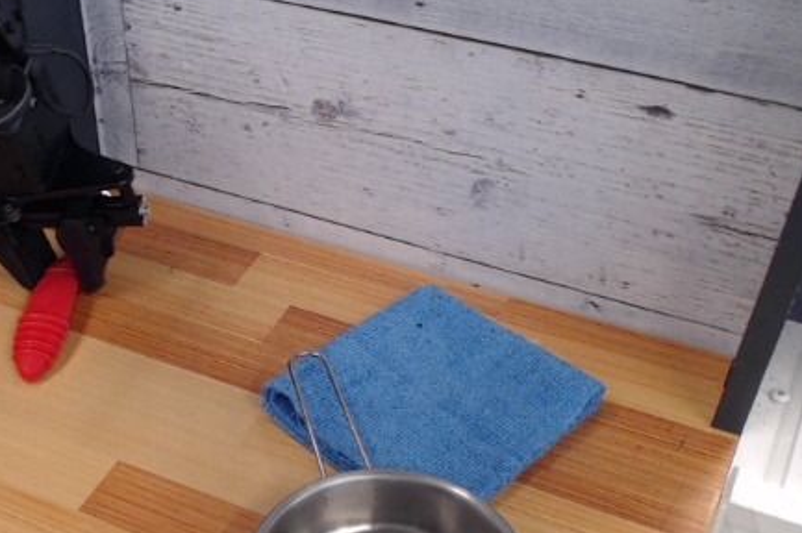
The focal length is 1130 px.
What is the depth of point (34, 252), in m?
0.55
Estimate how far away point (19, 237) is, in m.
0.54
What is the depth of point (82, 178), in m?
0.49
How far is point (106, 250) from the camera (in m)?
0.55
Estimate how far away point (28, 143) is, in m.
0.48
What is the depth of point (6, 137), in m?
0.47
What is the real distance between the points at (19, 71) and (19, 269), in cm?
9.9
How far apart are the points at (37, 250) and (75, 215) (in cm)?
5.8
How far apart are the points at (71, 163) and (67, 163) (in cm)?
0.2
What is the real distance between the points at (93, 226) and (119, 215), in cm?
1.4
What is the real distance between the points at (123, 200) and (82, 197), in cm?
1.9
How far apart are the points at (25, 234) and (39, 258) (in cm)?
1.9
